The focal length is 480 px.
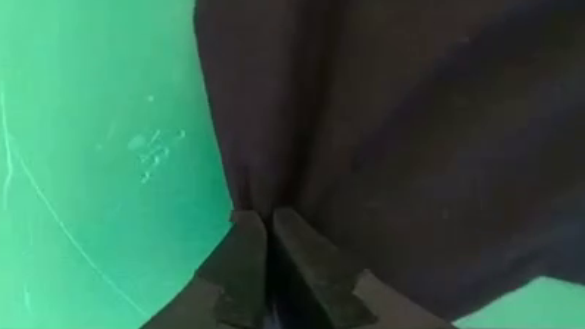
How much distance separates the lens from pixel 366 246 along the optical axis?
126 millimetres

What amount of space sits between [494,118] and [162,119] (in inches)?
3.35

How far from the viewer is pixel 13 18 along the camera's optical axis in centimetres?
11.3

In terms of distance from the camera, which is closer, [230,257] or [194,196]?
[230,257]

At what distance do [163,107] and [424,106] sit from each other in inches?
2.62

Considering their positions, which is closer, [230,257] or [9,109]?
[230,257]

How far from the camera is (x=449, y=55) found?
4.95 inches

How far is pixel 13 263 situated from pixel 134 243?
35 mm

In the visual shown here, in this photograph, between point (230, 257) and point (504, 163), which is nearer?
point (230, 257)

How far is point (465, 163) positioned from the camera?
0.129m

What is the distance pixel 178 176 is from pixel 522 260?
0.303 feet

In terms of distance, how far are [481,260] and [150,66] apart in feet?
0.325

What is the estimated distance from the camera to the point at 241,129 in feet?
0.388

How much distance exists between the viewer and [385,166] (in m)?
0.127

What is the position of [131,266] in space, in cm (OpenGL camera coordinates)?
(-4.4, -2.8, -12.4)

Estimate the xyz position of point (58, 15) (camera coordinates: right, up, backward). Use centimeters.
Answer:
(-6.1, 3.9, -11.4)

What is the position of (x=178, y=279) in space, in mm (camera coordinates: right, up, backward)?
(-31, -31, -126)

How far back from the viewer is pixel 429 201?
12.8 centimetres

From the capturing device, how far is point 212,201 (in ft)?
0.409

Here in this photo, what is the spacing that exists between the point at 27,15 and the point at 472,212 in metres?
0.126

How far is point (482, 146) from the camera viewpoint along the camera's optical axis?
0.129 metres
